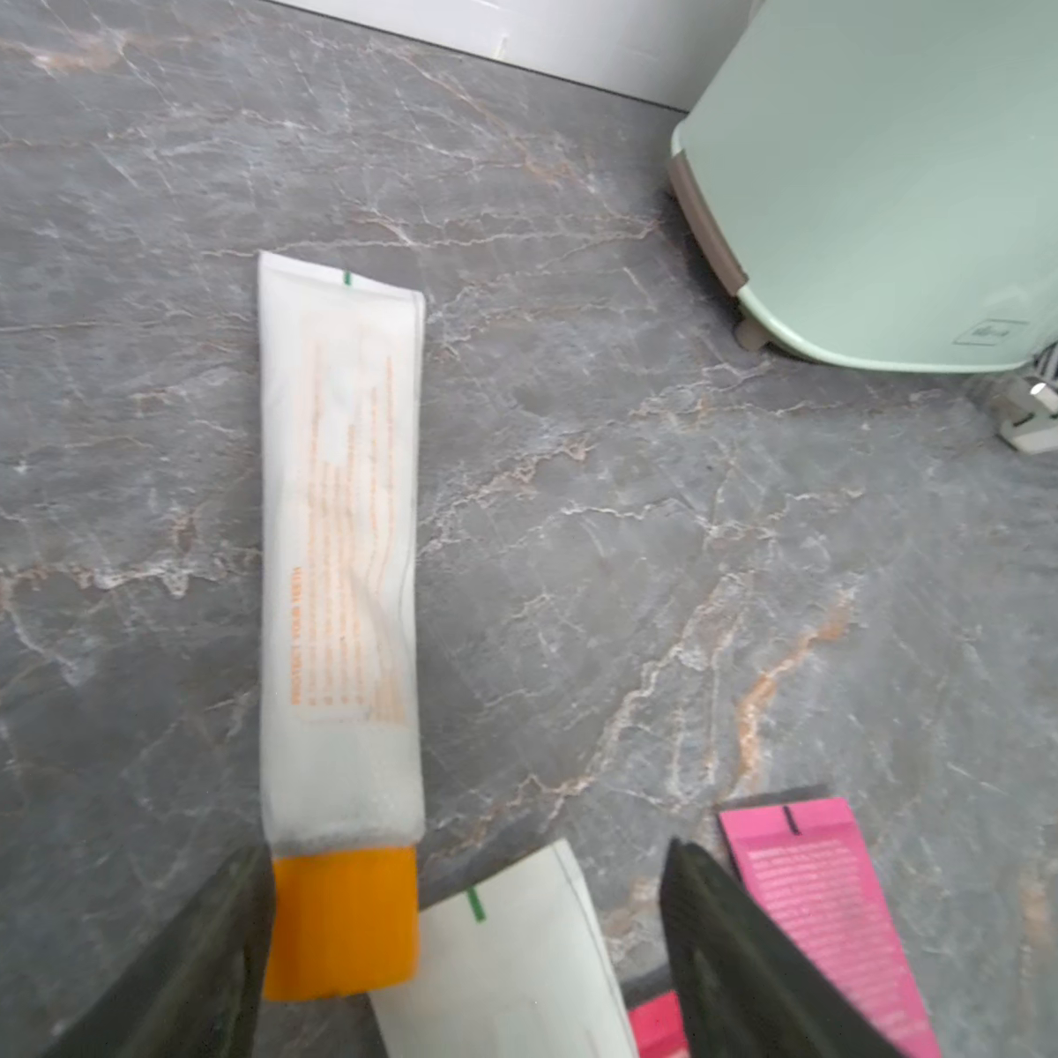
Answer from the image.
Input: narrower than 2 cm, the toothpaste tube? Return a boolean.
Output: False
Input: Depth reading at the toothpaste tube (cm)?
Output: The toothpaste tube sits 13.0 cm from the camera.
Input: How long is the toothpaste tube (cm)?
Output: In real life, the toothpaste tube is about 16.1 cm long.
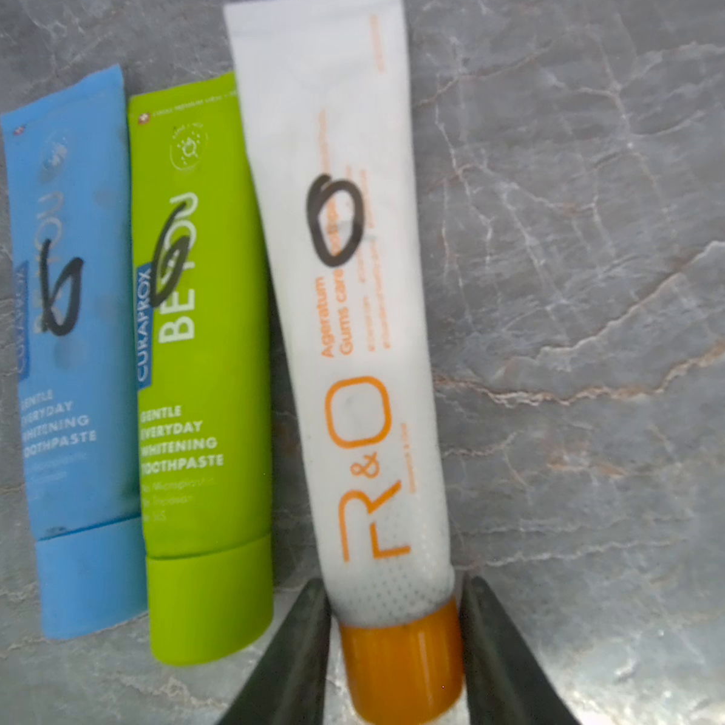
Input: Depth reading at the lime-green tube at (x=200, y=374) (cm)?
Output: The lime-green tube at (x=200, y=374) sits 10.0 cm from the camera.
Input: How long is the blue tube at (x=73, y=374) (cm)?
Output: In real life, the blue tube at (x=73, y=374) is about 15.0 cm long.
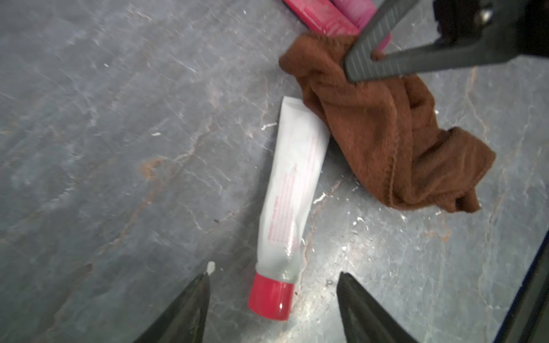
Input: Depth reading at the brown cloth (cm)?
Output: The brown cloth sits 13.0 cm from the camera.
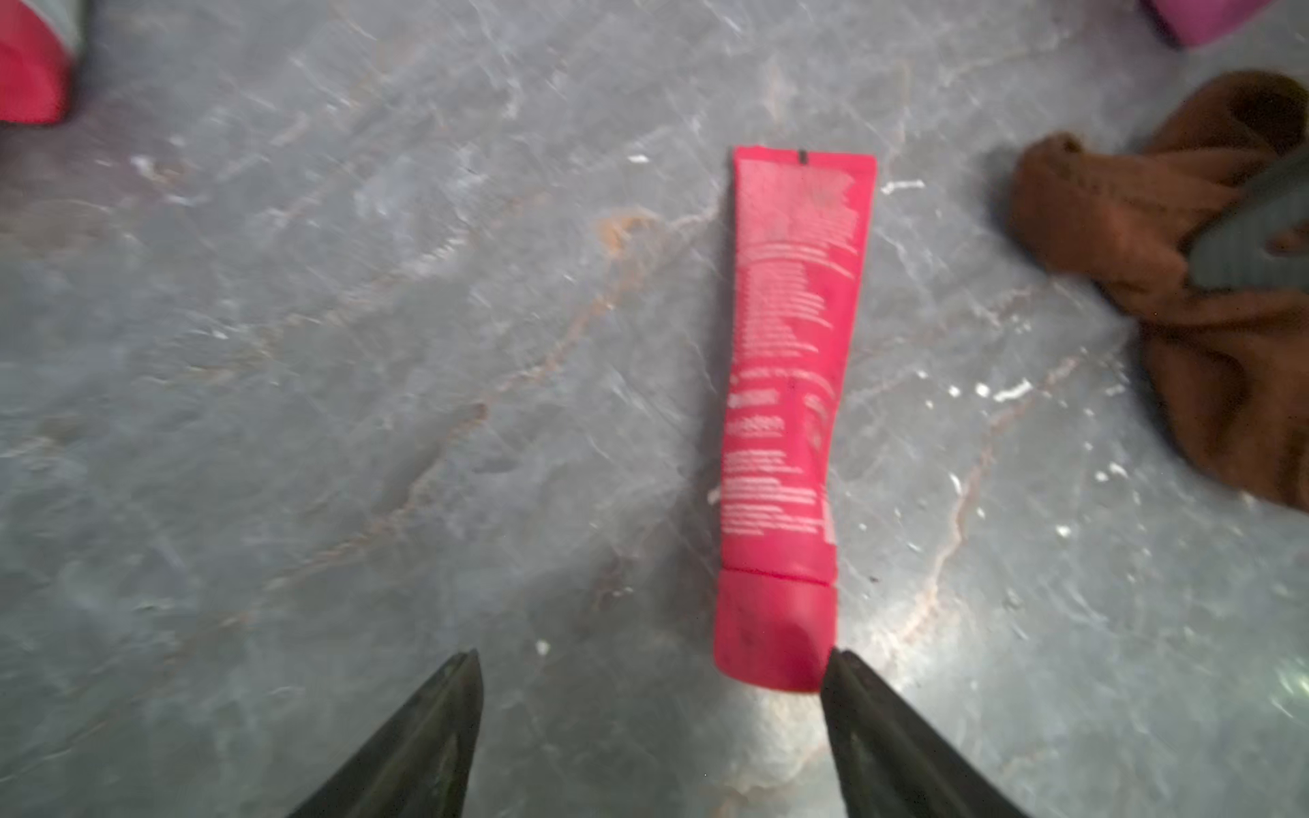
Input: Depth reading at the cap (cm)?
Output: The cap sits 10.2 cm from the camera.
